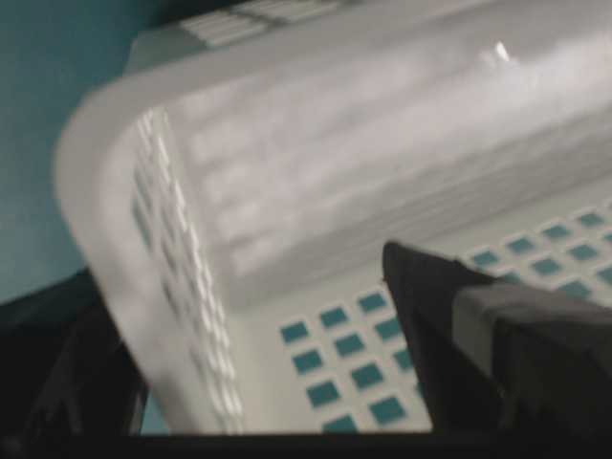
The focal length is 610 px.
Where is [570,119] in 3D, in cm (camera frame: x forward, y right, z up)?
(25.1, 11.4, 4.4)

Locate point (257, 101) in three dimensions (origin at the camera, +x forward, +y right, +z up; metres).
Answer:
(0.214, -0.013, 0.044)

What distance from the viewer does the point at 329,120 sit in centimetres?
22.4

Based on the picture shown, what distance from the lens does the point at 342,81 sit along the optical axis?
0.718ft

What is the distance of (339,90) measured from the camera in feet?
0.722

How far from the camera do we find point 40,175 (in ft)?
0.687

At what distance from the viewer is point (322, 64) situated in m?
0.214

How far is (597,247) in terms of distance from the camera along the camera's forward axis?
23.3cm

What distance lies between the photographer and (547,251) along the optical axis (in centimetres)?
23.6

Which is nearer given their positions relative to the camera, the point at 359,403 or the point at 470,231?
the point at 359,403

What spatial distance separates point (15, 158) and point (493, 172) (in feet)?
0.602

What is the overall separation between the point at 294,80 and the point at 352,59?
0.073ft

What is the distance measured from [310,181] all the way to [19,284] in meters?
0.115

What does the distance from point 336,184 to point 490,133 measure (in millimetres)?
67

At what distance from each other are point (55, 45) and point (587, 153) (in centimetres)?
21.5

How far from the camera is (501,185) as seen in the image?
0.841ft

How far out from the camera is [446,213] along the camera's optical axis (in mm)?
255

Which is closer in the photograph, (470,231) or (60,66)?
(60,66)

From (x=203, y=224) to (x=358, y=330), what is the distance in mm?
70

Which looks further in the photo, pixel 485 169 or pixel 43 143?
pixel 485 169

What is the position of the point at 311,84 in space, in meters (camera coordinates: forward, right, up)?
(0.216, 0.006, 0.050)
